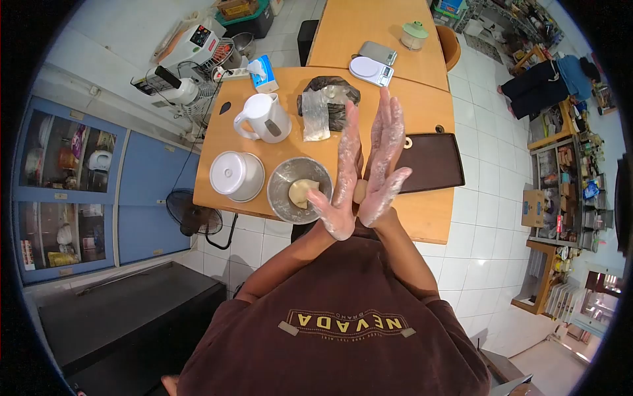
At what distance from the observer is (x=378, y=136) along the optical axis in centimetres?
25.2

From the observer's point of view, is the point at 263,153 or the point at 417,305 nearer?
the point at 417,305

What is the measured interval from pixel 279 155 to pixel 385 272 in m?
0.642

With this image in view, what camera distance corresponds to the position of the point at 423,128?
75.7cm

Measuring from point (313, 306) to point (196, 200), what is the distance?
848 millimetres

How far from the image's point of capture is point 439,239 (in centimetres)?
74.2

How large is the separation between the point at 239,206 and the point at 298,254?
587mm

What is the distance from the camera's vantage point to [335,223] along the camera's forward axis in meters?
0.240

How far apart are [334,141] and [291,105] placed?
260 millimetres

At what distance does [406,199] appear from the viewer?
721 mm

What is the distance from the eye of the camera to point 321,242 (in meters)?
0.317

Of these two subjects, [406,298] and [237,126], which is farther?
[237,126]

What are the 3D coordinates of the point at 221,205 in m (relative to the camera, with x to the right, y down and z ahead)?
(-0.440, -0.002, 0.829)

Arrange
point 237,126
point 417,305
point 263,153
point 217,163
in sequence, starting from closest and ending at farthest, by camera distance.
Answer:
point 417,305, point 237,126, point 217,163, point 263,153

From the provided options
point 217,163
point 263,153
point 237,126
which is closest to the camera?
point 237,126

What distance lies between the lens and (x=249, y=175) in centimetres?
71.2

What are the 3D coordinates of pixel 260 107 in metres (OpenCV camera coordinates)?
(-0.203, -0.329, 0.607)

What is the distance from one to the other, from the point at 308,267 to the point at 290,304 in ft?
0.359

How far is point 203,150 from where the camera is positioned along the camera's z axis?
0.856m

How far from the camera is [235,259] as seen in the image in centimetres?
155.4

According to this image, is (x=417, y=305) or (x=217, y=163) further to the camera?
(x=217, y=163)

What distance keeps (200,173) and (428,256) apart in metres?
1.606

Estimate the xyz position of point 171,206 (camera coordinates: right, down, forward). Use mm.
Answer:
(-1039, 8, 1133)
